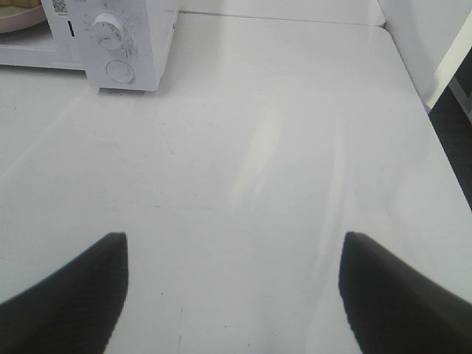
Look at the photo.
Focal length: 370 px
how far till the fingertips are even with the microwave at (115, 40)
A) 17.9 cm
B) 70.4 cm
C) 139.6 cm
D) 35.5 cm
D)
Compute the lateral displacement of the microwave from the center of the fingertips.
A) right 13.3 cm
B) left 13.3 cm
B)
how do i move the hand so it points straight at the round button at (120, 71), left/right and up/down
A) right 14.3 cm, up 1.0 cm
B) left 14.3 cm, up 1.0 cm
B)
